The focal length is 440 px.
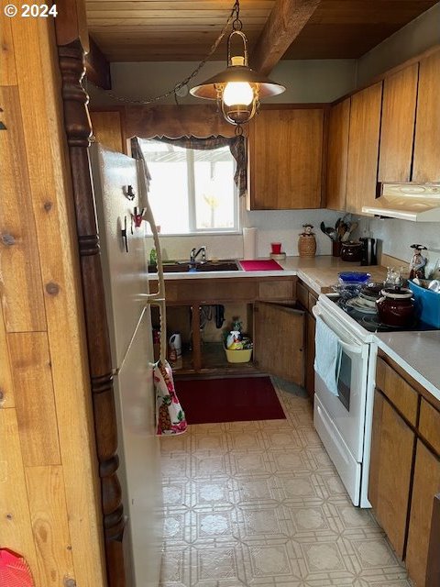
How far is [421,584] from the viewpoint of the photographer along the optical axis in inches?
63.1

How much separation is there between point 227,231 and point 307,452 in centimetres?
208

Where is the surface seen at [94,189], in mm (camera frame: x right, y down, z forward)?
(-294, -244, 1024)

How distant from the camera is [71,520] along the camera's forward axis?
3.50 feet

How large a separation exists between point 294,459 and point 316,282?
3.64 feet

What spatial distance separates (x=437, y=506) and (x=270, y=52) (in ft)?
8.31

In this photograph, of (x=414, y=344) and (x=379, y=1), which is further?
(x=379, y=1)

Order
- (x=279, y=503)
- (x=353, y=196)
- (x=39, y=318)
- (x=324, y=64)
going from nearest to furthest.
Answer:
(x=39, y=318)
(x=279, y=503)
(x=353, y=196)
(x=324, y=64)

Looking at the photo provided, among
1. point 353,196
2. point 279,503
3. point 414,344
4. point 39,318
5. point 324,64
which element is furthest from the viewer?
point 324,64

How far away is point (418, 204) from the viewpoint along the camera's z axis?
2.07 metres

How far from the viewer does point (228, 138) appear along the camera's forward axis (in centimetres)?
368

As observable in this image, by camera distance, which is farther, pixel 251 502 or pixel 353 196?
pixel 353 196

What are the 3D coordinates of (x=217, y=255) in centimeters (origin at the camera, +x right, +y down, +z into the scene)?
(-2, -35, 400)

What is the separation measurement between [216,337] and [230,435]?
1.36 m

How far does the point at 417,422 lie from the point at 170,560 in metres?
1.21

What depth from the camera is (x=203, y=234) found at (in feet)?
13.0

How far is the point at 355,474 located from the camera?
213 centimetres

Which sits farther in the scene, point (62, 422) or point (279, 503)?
point (279, 503)

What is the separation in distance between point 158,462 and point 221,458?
0.81 metres

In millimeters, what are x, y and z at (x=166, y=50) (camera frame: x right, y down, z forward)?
(-399, -1804, 3246)

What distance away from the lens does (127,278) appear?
133 centimetres

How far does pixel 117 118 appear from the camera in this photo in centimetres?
335

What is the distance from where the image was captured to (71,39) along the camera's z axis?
89cm
